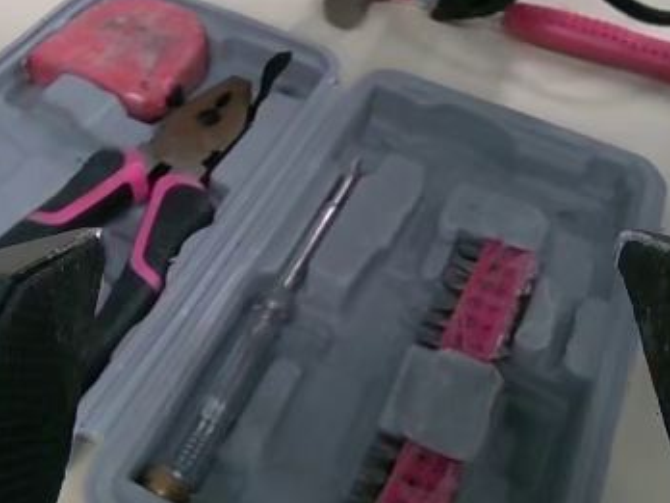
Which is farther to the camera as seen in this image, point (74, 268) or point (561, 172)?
point (561, 172)

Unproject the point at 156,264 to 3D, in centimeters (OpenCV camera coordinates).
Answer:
(-5.5, 0.4, 23.3)

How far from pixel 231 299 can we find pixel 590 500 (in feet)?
0.37

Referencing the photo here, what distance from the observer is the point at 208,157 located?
0.27 metres

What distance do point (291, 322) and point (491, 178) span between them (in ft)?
0.32

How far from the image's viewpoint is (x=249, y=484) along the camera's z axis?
203 mm

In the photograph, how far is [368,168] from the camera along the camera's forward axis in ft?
0.90

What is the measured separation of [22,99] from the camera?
0.27m

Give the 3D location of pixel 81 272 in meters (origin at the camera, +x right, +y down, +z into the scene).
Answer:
(-0.031, 0.002, 0.091)

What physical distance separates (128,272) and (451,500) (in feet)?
0.37

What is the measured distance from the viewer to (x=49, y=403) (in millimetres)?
81

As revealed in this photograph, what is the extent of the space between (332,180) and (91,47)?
111 millimetres

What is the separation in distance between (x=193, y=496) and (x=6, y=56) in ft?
0.60

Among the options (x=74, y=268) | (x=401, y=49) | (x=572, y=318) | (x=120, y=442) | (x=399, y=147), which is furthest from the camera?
(x=401, y=49)

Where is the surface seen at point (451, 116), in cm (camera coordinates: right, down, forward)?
(4.5, -5.2, 28.9)

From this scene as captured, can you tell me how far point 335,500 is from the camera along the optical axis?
0.666ft

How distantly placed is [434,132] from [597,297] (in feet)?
0.28

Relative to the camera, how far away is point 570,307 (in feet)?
0.81

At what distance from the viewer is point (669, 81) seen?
34.3 centimetres

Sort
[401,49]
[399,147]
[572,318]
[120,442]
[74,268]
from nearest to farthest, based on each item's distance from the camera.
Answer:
[74,268], [120,442], [572,318], [399,147], [401,49]

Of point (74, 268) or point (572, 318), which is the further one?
point (572, 318)

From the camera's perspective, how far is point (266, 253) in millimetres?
241

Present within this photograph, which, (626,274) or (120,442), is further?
(120,442)
